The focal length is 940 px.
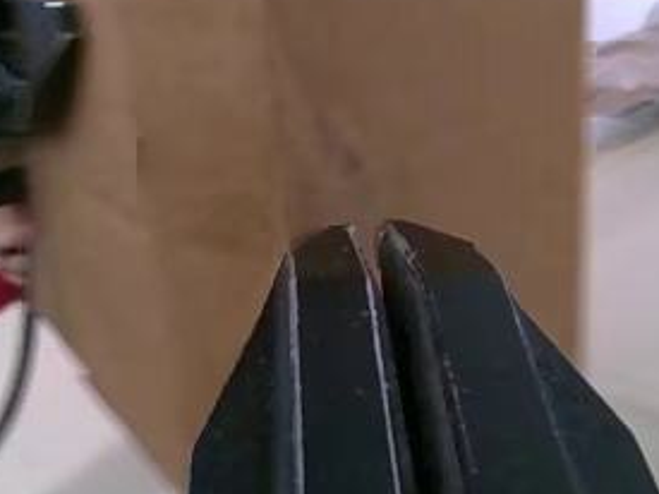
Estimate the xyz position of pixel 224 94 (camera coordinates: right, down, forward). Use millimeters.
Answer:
(-12, -17, 102)

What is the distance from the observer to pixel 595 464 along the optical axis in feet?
0.210

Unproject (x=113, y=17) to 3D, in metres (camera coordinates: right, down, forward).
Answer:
(-0.026, -0.028, 0.113)

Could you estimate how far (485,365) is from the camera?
0.069 meters

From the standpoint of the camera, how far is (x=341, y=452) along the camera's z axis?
6.2 cm

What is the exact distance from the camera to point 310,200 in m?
0.104

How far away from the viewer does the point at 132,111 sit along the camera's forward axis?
11.4 centimetres

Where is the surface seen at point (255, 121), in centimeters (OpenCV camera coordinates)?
(-0.8, -1.3, 10.0)

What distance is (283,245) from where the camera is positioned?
0.105 metres

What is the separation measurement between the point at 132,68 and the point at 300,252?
40 millimetres

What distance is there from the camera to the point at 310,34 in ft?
0.332

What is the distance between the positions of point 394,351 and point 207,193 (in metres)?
0.043

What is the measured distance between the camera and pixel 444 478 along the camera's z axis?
6.2 cm

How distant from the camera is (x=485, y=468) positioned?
0.200 feet
